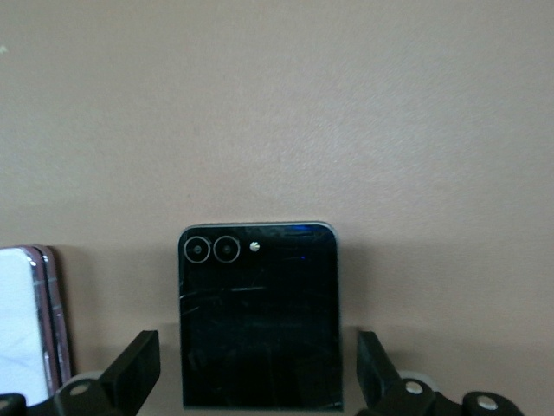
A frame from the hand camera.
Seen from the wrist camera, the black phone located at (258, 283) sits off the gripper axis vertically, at 0.035 meters up.
